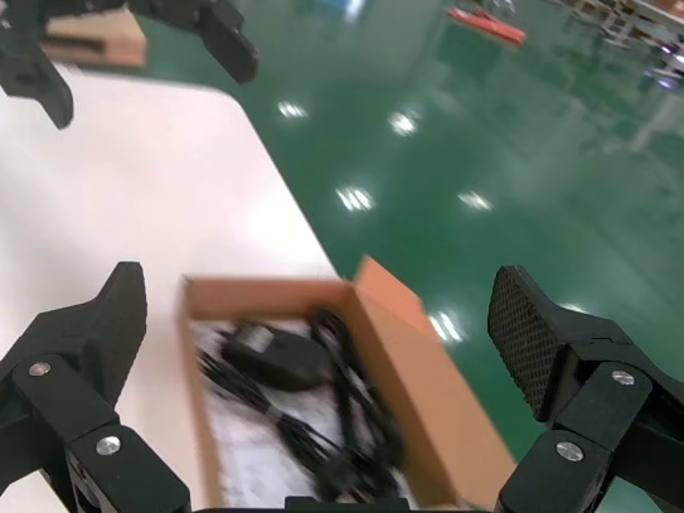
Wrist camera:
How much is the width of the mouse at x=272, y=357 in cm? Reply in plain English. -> Around 5.3 cm across.
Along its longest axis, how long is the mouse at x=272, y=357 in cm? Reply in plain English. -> About 10.3 cm.
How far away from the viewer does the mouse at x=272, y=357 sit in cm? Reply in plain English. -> Roughly 48.4 cm from the viewpoint.
